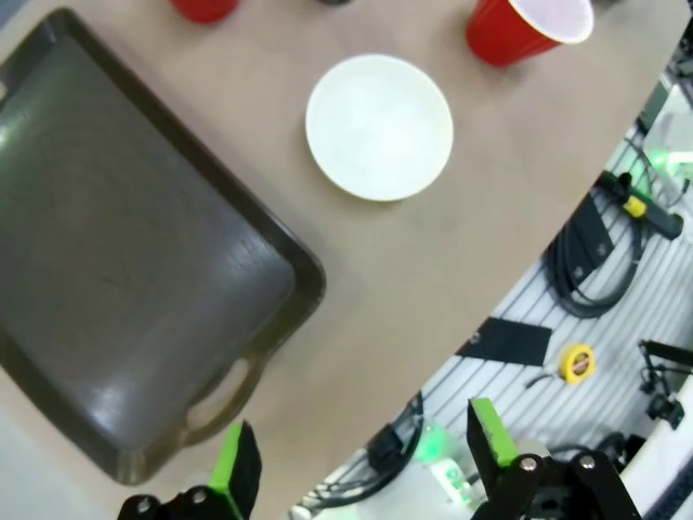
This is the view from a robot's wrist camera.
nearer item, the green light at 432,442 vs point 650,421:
the green light at 432,442
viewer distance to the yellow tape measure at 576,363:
53.1 cm
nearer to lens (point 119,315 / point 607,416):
point 119,315
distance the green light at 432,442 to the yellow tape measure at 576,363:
26.1 cm
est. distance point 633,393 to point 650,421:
10.8 cm
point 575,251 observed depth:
51.8 cm
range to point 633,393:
58.1 cm
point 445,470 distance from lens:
48.2 cm
